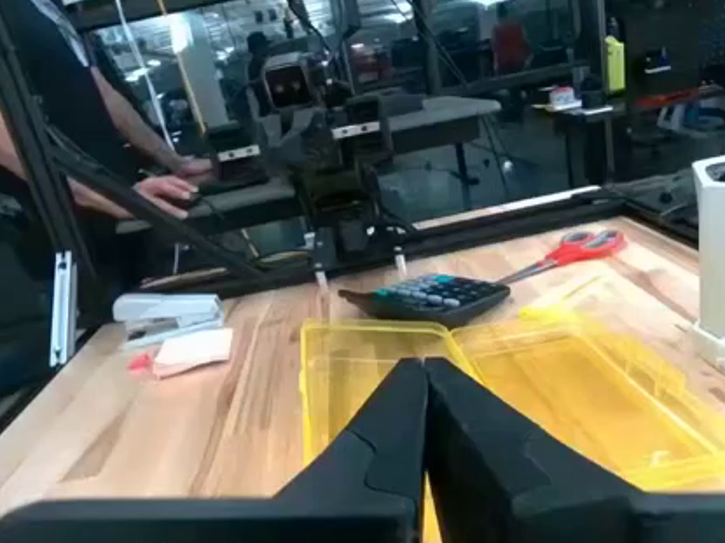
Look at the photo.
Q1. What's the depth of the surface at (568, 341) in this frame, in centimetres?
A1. 46.9

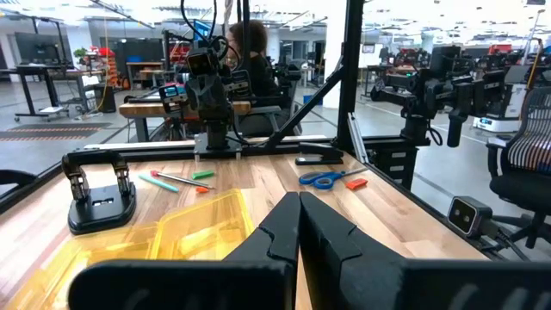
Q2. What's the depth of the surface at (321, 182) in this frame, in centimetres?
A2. 60.9

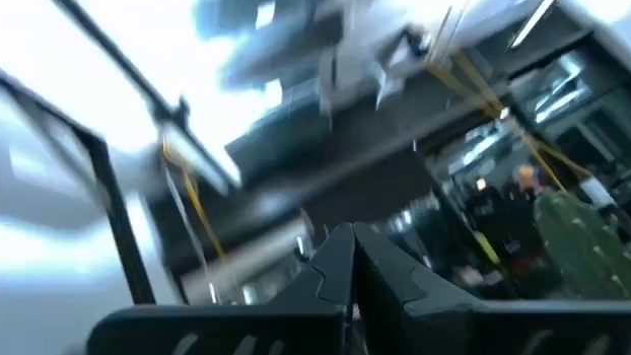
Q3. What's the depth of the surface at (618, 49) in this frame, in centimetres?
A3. 318.8

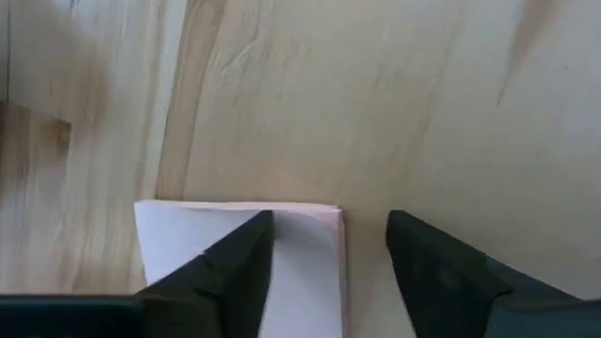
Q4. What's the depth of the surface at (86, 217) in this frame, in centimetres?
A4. 14.4

